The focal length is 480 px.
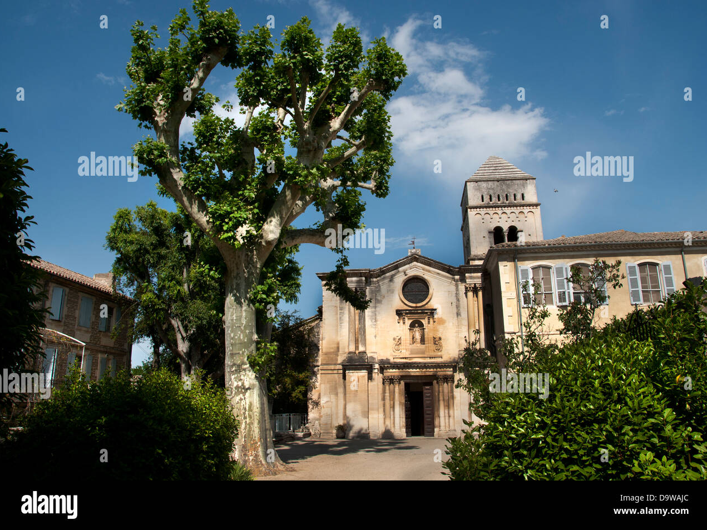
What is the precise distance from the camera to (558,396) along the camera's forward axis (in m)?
5.13

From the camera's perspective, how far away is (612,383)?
500 centimetres

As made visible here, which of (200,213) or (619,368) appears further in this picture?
(200,213)

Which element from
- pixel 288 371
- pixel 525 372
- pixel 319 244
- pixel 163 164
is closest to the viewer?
pixel 525 372

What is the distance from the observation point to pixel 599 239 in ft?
84.4

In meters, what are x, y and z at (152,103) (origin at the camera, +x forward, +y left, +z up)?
(13.57, 5.66, 4.54)

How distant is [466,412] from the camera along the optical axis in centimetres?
2998

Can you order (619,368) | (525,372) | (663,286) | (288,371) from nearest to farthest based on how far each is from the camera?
1. (619,368)
2. (525,372)
3. (663,286)
4. (288,371)

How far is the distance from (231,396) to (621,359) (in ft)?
35.0

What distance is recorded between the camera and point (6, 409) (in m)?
6.85

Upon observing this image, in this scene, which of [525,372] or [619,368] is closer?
[619,368]

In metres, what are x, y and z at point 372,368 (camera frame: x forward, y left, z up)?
(30.87, -1.21, -6.64)

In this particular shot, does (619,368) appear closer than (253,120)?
Yes

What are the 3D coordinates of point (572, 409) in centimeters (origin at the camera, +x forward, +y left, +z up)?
(500, -227, -150)

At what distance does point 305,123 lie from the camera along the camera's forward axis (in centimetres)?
1463

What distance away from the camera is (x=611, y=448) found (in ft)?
15.2

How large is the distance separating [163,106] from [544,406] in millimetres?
12758

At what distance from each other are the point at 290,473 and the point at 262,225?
7.36 metres

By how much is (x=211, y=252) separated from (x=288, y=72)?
245 inches

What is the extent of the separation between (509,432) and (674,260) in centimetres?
2429

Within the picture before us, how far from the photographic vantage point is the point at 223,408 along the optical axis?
9499 millimetres

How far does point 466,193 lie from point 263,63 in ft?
98.9

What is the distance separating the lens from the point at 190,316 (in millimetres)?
24304
